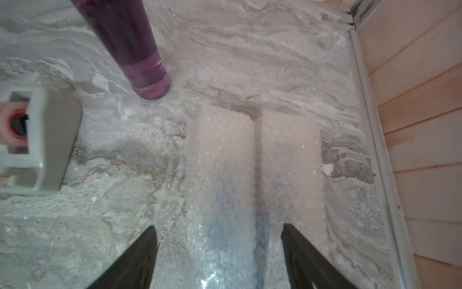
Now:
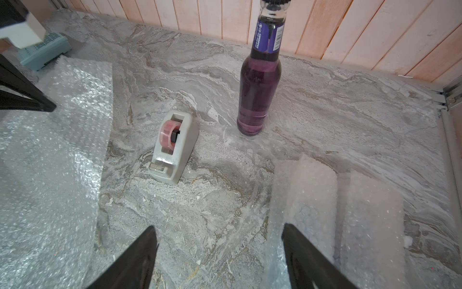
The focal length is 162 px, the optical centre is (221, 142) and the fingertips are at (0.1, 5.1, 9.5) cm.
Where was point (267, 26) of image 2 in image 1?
out of view
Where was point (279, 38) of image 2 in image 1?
out of view
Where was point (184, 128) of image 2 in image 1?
[36, 110]
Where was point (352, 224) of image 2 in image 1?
[268, 173]
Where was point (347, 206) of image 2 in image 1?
[262, 155]
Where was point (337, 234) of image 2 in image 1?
[257, 189]
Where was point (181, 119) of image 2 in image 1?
[28, 96]
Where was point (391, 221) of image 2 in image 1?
[308, 156]
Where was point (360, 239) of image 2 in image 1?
[278, 188]
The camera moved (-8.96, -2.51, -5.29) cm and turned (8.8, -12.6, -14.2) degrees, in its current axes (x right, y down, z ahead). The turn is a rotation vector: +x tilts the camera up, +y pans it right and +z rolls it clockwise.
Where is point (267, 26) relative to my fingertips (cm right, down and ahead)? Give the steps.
Same point in image 1: out of view, so can't triangulate
Depth by eye ≈ 15.4 cm
Right of the camera ≈ 4.3 cm
Down from the camera ≈ -10.3 cm
From the fingertips = (right, down, depth) − fingertips = (4.3, -10.3, 15.4) − (0.1, 5.1, 9.5) = (4.2, -15.4, 5.9) cm
If I closed now, would that point be between the fingertips? no
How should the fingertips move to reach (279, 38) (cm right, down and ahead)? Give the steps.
Same point in image 1: out of view, so can't triangulate
Depth by eye ≈ 16.6 cm
Right of the camera ≈ 5.9 cm
Down from the camera ≈ -10.0 cm
From the fingertips = (right, down, depth) − fingertips = (5.9, -10.0, 16.6) − (0.1, 5.1, 9.5) = (5.8, -15.1, 7.1) cm
If I closed now, would that point be between the fingertips? no
